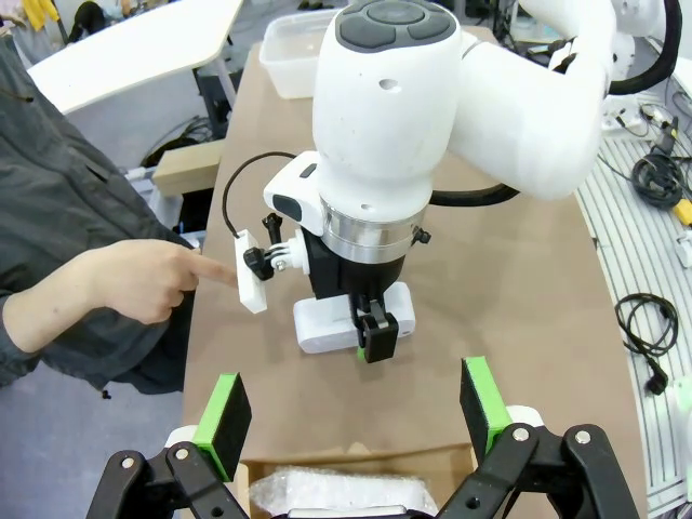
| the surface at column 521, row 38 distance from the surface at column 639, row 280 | 2427 mm |
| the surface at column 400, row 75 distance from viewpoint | 181 mm |
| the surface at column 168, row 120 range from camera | 2167 mm |
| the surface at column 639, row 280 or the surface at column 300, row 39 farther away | the surface at column 300, row 39 |
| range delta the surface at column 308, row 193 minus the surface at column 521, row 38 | -1986 mm |
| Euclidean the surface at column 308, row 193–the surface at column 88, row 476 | 1675 mm |
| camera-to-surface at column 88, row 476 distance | 1205 mm |
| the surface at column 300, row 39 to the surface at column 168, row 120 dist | 1788 mm |
